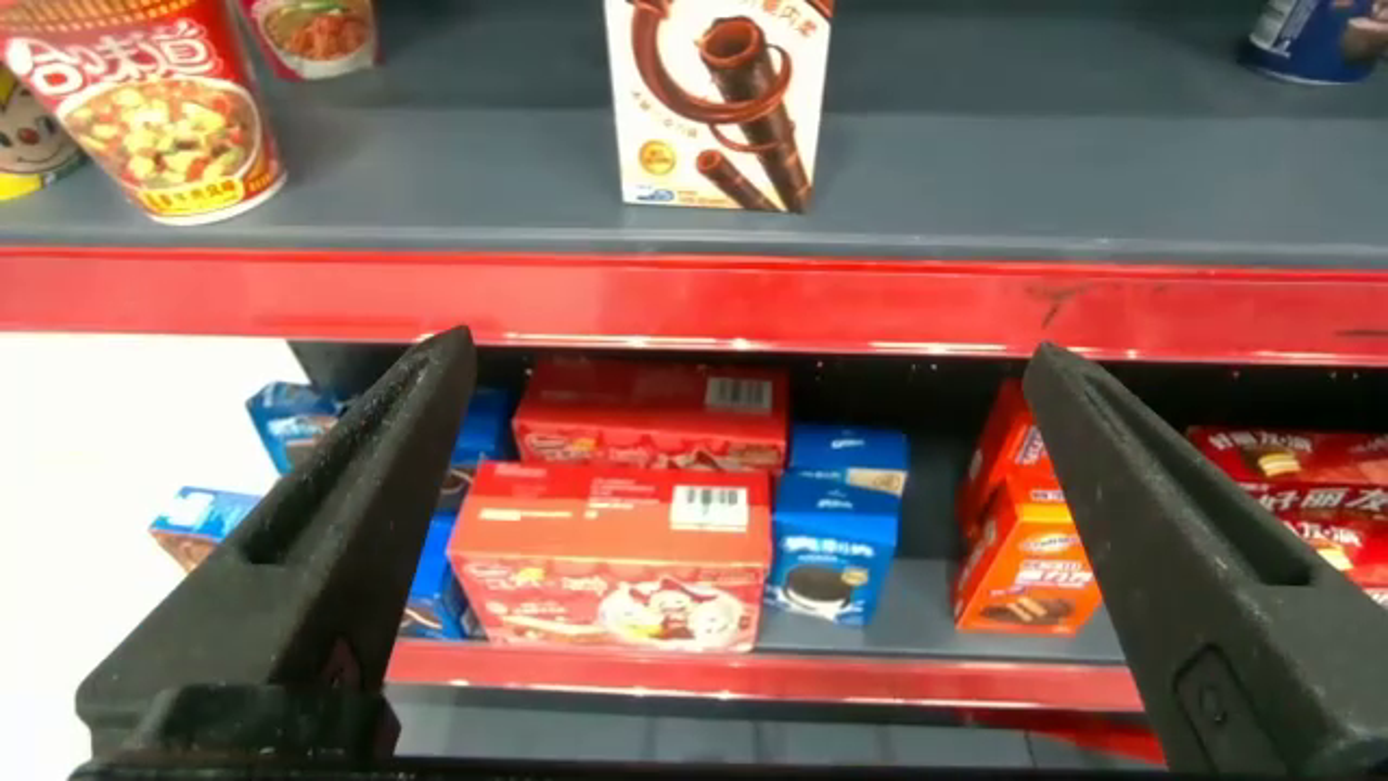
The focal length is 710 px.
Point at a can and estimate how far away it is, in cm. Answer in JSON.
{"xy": [133, 66], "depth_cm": 26.1}
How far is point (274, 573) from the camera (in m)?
0.073
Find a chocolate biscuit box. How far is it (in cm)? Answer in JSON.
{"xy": [721, 61], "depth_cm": 27.1}
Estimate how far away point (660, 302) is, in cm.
29.6
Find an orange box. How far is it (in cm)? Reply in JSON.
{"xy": [1024, 586], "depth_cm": 55.7}
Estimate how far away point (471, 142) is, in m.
0.355
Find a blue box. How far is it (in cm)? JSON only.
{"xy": [836, 519], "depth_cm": 53.2}
